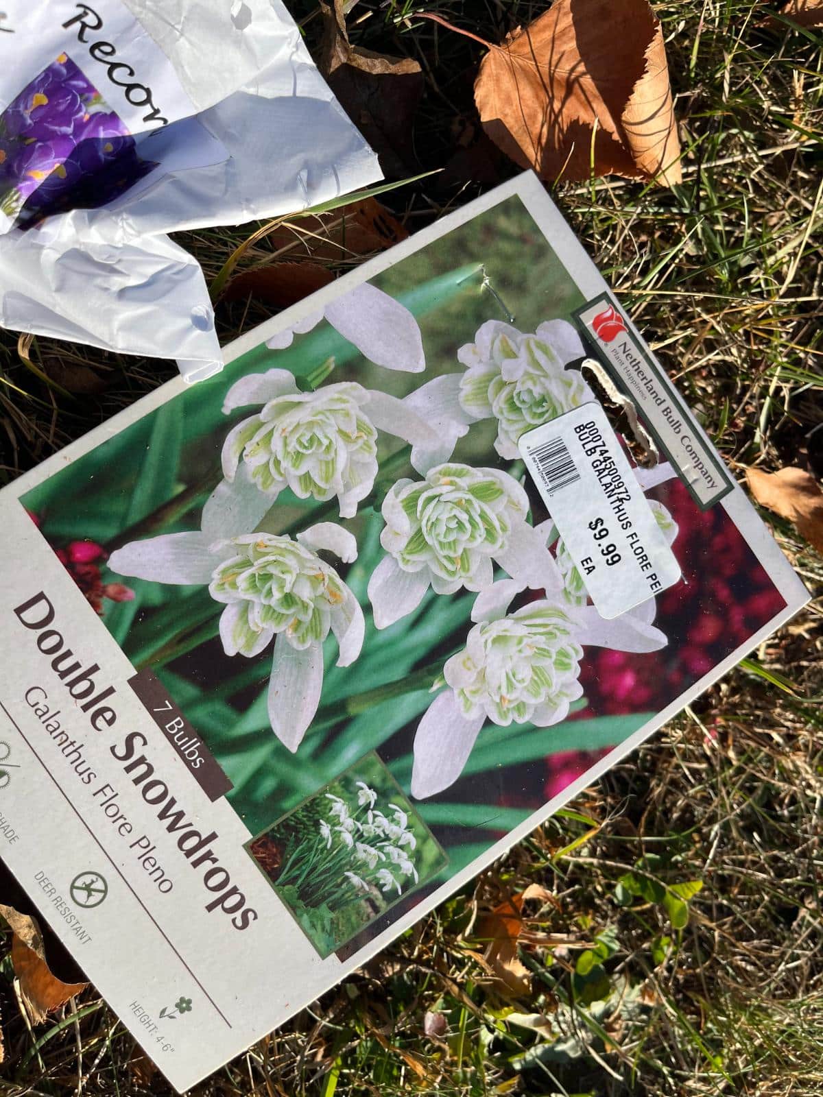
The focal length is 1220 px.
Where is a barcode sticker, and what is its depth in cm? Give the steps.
Position in the image: (599, 509)
Edge pixels: (555, 419), (643, 601)
Size in pixels = sqrt((643 - 555)^2 + (601 - 419)^2) = 202 px
Real size: about 5.2 cm
Distance from the camera = focal length * real size / size in pixels = 1220 * 5.2 / 202 = 31.4 cm
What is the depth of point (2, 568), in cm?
30.2
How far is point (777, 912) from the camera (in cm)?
36.8
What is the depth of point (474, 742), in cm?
30.9
